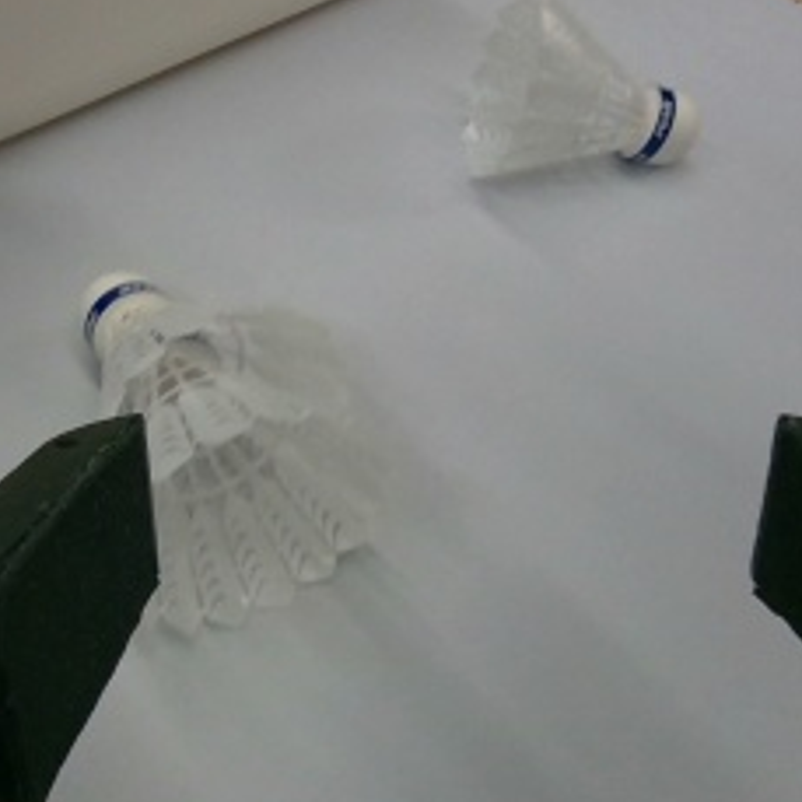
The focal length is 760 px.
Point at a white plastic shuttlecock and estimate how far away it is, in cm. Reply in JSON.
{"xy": [232, 379], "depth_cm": 17.9}
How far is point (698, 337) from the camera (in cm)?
23.8
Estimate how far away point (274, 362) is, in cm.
19.1
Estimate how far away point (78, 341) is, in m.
0.229
